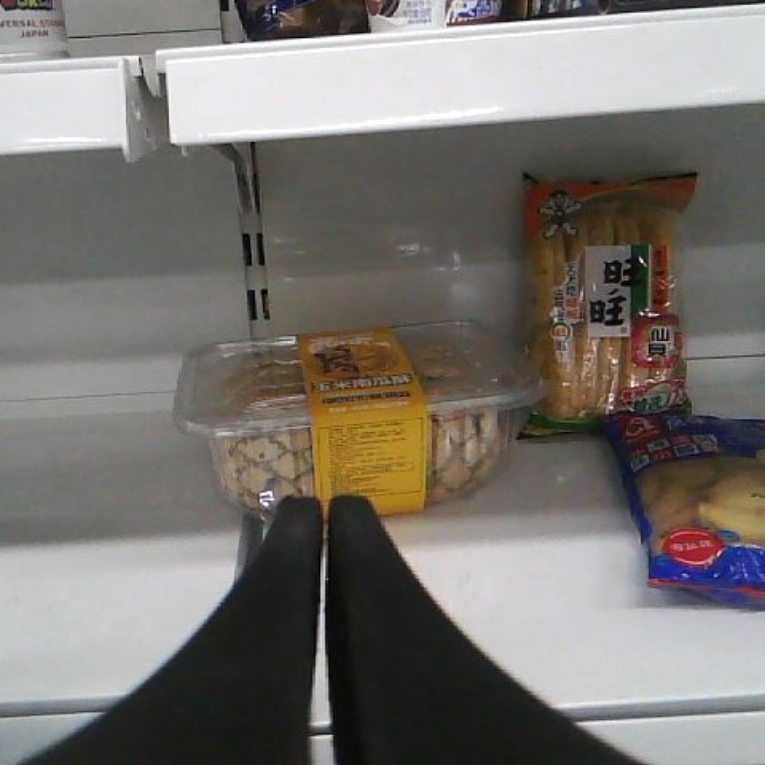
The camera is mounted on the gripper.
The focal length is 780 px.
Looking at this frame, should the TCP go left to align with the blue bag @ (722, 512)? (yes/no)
No.
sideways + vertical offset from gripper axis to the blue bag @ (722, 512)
Right 22.1 centimeters; down 16.6 centimeters.
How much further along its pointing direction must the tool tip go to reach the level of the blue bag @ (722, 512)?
About 27.7 centimeters.
